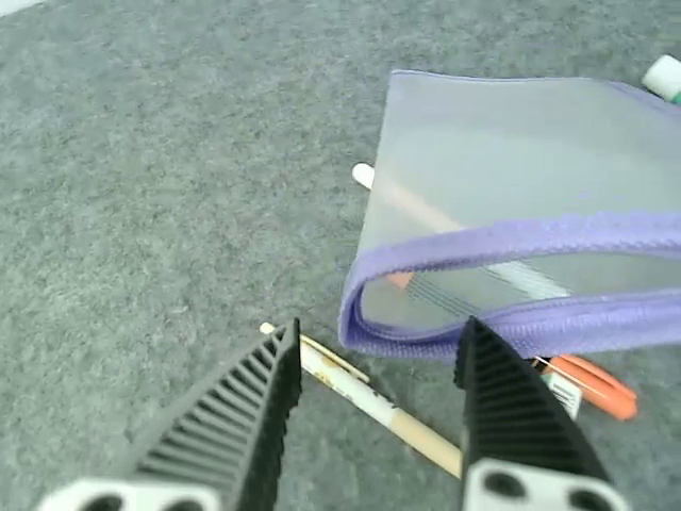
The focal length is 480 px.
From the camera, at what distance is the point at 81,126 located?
1.030 feet

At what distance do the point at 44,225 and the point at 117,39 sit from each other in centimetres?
15.2

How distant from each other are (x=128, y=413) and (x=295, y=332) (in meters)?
0.164

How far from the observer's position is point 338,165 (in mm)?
290

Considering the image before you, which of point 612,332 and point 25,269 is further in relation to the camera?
point 25,269

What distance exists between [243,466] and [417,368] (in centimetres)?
17.1

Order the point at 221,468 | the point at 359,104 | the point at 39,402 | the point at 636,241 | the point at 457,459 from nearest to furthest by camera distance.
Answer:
the point at 221,468
the point at 636,241
the point at 457,459
the point at 39,402
the point at 359,104

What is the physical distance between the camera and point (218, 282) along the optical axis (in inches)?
10.29

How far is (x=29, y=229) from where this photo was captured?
282mm

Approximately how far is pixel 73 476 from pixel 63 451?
13 millimetres

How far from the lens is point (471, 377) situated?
0.316ft

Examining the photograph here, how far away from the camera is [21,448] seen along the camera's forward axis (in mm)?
230

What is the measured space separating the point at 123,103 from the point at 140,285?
0.135 metres

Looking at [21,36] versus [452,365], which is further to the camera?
[21,36]

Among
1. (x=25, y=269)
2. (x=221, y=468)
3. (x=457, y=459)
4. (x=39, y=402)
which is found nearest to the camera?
(x=221, y=468)

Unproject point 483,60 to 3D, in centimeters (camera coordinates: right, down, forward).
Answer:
(9.6, -12.9, 31.9)

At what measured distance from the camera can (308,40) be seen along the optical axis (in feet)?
1.102

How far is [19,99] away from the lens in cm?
32.7

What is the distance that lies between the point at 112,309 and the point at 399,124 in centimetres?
19.3

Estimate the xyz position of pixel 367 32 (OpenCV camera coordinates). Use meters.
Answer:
(0.020, -0.155, 0.336)

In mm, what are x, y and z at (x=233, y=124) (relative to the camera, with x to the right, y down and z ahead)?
(-67, -84, 308)

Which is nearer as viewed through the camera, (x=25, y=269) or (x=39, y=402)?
(x=39, y=402)

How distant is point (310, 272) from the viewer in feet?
0.858
